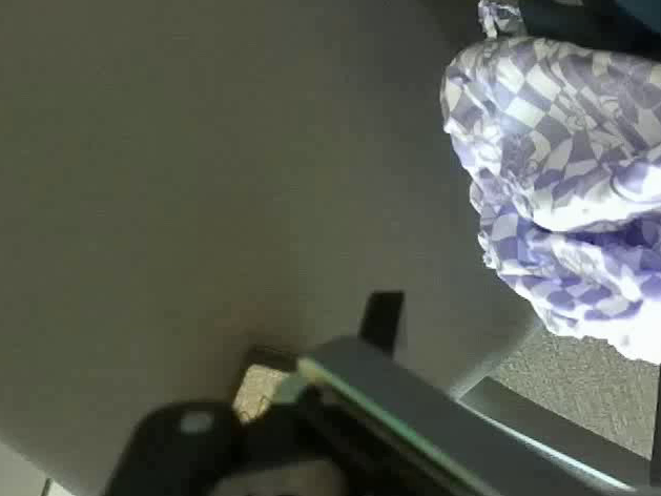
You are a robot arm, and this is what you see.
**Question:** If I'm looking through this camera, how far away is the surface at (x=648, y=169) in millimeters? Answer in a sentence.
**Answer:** Measured from the camera, the surface at (x=648, y=169) is 216 mm away.

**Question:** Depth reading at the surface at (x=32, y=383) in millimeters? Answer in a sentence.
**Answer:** The distance between the lens and the surface at (x=32, y=383) is 601 mm.

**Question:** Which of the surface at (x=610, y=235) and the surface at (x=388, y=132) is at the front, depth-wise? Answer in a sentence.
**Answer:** Of the surface at (x=610, y=235) and the surface at (x=388, y=132), the lower depth value goes to the surface at (x=610, y=235).

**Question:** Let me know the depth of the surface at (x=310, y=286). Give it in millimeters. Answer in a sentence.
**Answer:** Looking through the camera, the surface at (x=310, y=286) is about 591 mm away.

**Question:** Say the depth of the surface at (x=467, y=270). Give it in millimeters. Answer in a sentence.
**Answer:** By my estimate, the surface at (x=467, y=270) is 598 mm from the camera.

